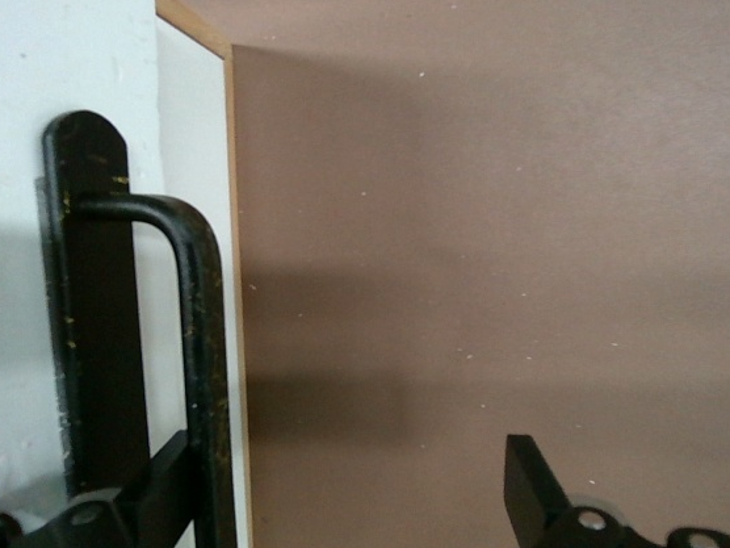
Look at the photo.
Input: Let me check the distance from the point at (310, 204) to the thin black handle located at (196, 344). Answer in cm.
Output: It's about 16.9 centimetres.
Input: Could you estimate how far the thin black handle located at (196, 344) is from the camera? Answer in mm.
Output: It's 127 millimetres away.
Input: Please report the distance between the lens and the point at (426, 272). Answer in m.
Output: About 0.281 metres from the camera.
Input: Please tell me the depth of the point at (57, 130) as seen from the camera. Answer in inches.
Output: It's roughly 5.2 inches from the lens.
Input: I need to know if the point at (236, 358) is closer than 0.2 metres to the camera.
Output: no
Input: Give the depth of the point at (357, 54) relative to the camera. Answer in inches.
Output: Roughly 10.7 inches.
